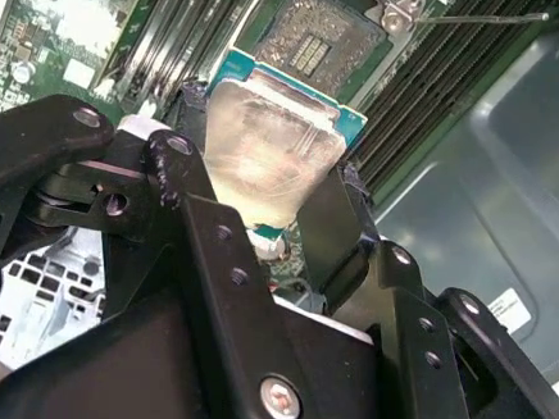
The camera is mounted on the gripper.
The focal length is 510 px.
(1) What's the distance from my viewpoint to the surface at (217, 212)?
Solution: 3.6 inches
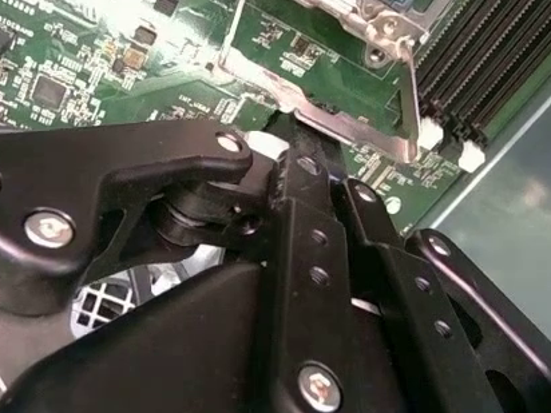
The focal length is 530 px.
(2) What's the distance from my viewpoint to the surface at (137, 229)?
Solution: 4.1 inches
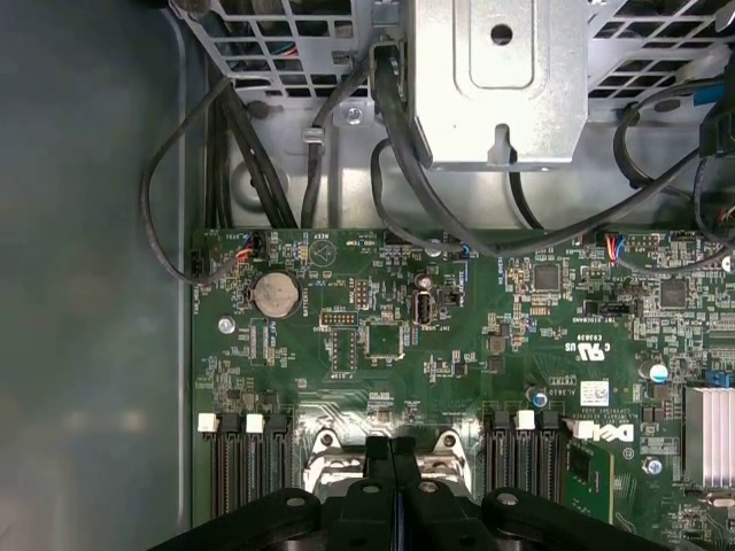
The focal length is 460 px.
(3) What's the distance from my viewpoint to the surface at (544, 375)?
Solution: 8.2 inches
